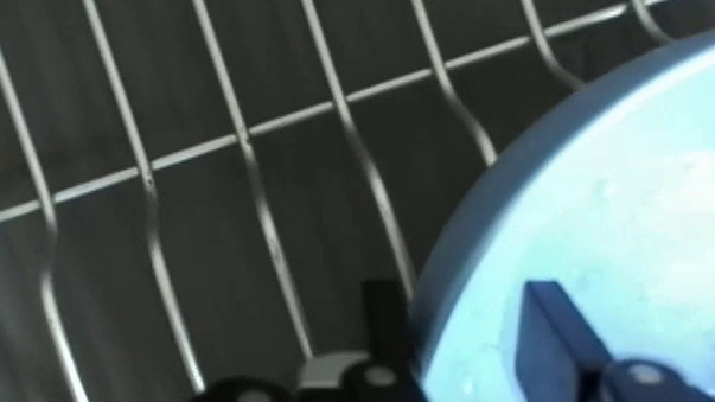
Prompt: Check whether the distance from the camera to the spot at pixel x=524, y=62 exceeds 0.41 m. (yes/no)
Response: No

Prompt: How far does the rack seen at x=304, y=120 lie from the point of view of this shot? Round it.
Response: 27 cm from the camera.

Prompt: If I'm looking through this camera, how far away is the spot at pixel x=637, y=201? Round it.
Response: Roughly 20 cm from the viewpoint.

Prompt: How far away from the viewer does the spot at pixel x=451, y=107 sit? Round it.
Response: Roughly 27 cm from the viewpoint.

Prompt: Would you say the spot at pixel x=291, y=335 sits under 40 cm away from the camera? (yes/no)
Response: Yes

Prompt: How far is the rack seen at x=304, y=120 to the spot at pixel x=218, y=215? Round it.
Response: My estimate is 4 cm.

